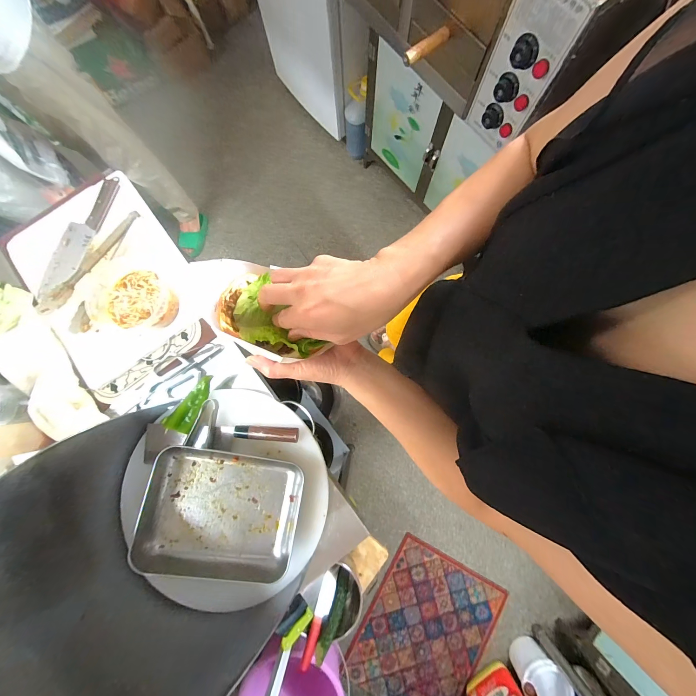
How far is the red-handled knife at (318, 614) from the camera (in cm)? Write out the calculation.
Edge pixels: (331, 571), (305, 670)
True span across the line of sight ≈ 31.9 cm
Span in pixels = sqrt((331 - 305)^2 + (670 - 571)^2) = 102 px
Focal length ≈ 290 px
Depth = focal length * true span / span in pixels = 290 * 31.9 / 102 = 90.7 cm
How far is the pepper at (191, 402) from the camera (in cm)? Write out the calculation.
Edge pixels: (212, 376), (164, 428)
True span across the line of sight ≈ 13.4 cm
Span in pixels = sqrt((212 - 164)^2 + (428 - 376)^2) = 71 px
Depth = focal length * true span / span in pixels = 290 * 13.4 / 71 = 54.7 cm
